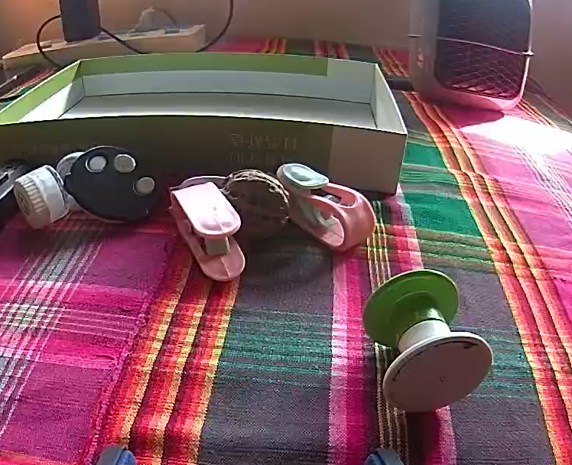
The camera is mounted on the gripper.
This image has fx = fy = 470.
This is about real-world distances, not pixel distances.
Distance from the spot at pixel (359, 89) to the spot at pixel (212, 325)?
About 10.3 inches.
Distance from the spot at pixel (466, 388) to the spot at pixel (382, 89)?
About 9.2 inches.
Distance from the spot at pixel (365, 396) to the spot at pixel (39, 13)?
About 28.4 inches.
